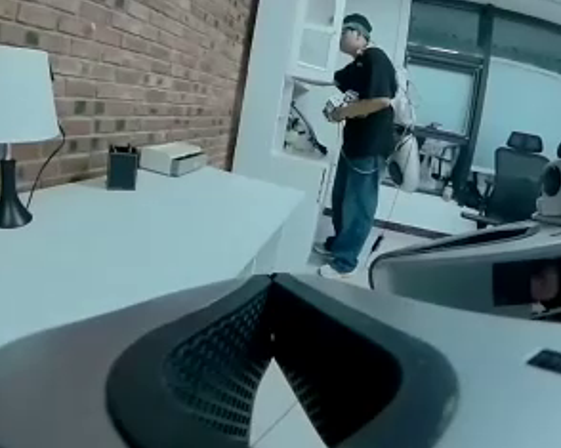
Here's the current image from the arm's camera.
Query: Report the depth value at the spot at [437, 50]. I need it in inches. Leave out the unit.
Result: 95.6
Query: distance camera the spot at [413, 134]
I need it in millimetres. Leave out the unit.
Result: 1654
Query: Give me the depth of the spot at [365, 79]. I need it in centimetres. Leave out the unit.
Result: 144.9
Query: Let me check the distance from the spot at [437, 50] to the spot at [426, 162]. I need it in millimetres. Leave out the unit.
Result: 1215
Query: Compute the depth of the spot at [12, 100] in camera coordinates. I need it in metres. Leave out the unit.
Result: 0.346
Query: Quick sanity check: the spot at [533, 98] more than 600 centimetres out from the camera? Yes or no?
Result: No
